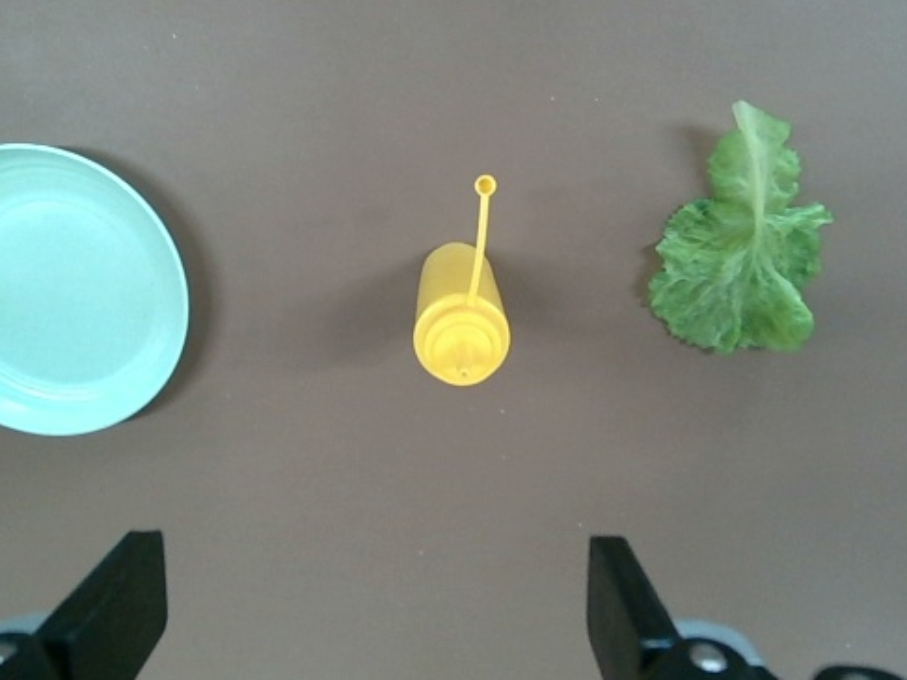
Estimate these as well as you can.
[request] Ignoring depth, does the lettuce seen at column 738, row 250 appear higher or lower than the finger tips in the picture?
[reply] higher
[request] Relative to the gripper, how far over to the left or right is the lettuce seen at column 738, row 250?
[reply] right: 21cm
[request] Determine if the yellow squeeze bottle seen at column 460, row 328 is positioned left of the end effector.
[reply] no
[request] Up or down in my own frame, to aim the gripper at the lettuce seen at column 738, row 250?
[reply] up
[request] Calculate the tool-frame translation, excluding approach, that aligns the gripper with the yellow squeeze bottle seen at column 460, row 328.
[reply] right: 3cm; up: 2cm
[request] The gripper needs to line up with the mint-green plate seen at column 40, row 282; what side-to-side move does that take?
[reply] left: 25cm
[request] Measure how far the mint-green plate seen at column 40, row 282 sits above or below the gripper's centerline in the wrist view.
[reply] up: 3cm
